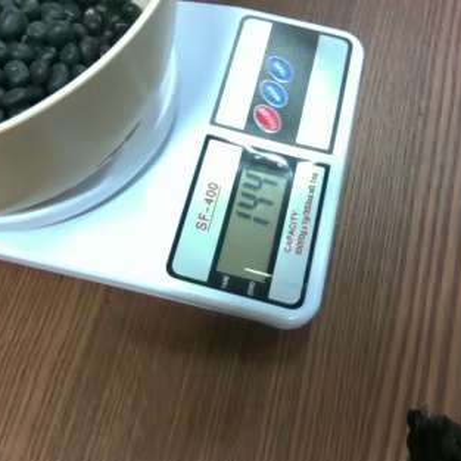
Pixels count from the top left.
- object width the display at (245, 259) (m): 0.019
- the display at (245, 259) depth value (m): 0.194
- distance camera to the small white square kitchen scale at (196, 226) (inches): 7.8
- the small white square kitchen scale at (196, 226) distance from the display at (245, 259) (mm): 25
